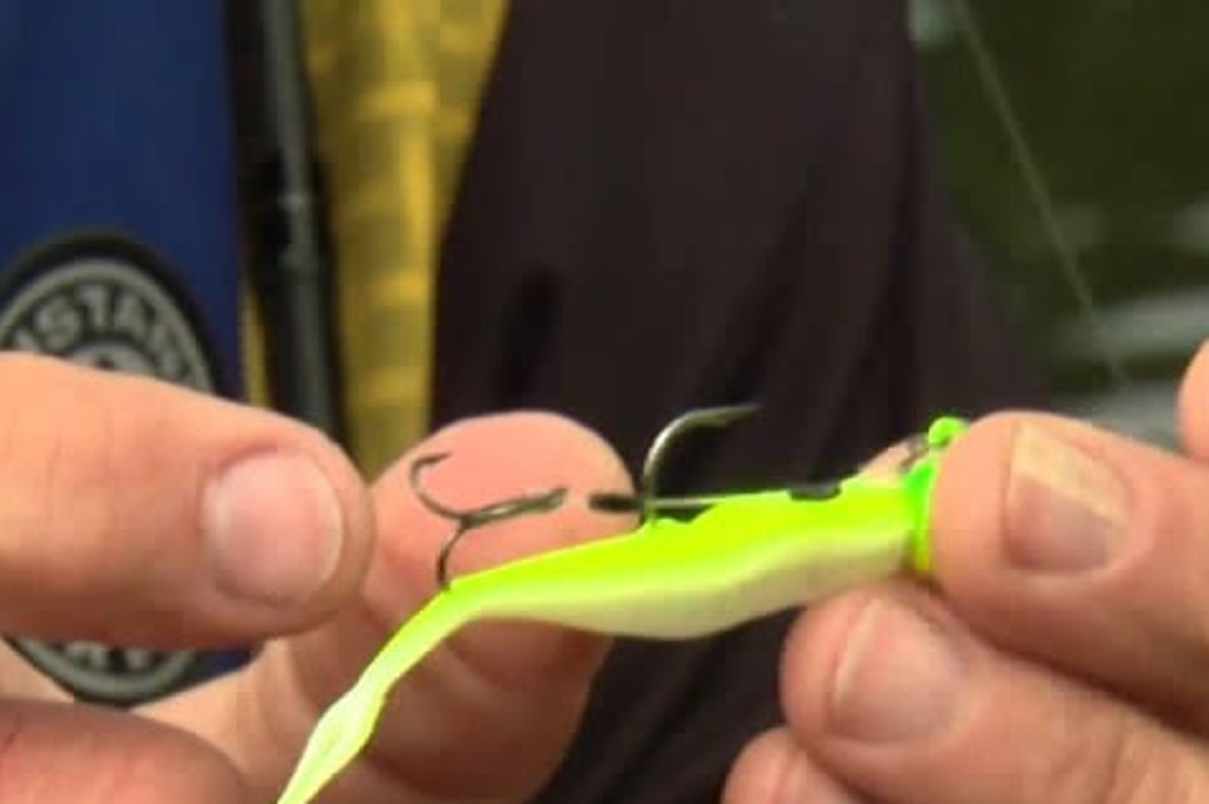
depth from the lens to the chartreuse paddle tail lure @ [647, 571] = 60 cm
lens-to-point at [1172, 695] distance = 60 cm
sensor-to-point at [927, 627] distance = 60 cm
